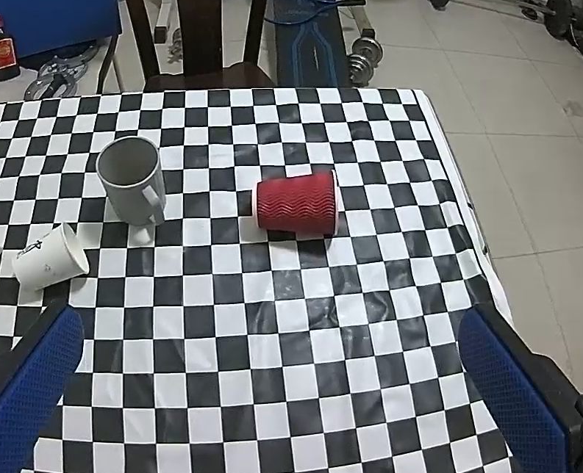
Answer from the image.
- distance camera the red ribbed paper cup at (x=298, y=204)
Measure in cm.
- 56.7 cm.
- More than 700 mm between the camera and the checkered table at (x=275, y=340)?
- No.
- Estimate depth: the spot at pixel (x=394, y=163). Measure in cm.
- The camera is 70.3 cm from the spot at pixel (x=394, y=163).
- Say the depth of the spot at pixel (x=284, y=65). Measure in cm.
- Around 166.2 cm.
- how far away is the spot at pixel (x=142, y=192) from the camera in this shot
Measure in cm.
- Around 53.5 cm.
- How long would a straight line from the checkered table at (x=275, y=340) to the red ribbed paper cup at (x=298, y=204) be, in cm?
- Just about 17.1 cm.
